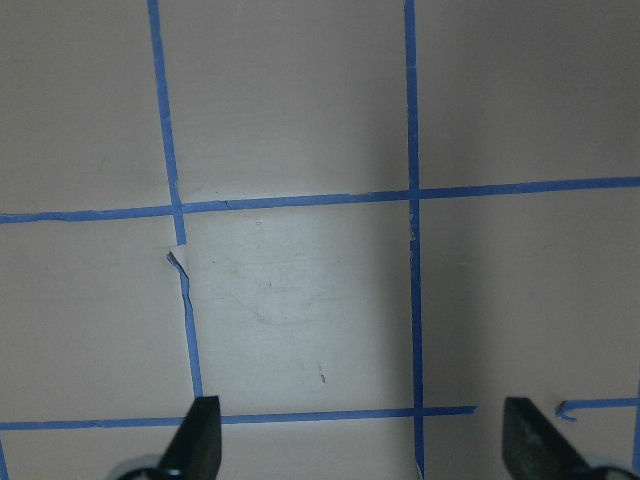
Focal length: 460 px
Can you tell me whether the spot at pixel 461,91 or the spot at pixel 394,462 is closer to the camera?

That's the spot at pixel 461,91.

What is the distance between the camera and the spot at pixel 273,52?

Estimated at 0.44 m.

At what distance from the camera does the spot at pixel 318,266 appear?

0.48 m from the camera.

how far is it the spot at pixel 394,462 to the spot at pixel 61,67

Roughly 0.54 m in a straight line.

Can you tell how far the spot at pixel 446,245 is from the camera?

Close to 0.47 m.

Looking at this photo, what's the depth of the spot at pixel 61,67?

The camera is 0.45 m from the spot at pixel 61,67.

